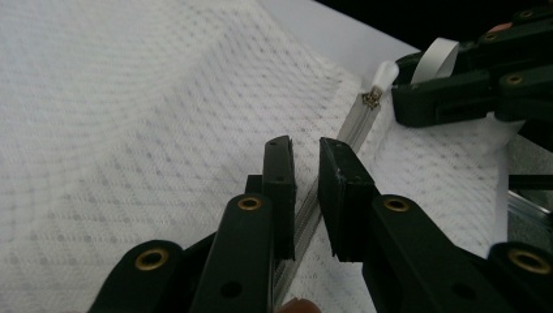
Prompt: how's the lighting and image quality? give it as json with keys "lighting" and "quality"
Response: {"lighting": "dim", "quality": "a bit soft and grainy"}

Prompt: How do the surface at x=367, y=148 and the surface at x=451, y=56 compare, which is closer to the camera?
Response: the surface at x=367, y=148

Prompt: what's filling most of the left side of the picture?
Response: white mesh fabric

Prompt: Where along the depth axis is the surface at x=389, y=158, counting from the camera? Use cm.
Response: roughly 13.1cm

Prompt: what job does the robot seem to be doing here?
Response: it looks like it's opening or closing a zipper on a white mesh item.

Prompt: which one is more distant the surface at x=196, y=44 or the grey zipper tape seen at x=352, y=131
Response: the surface at x=196, y=44

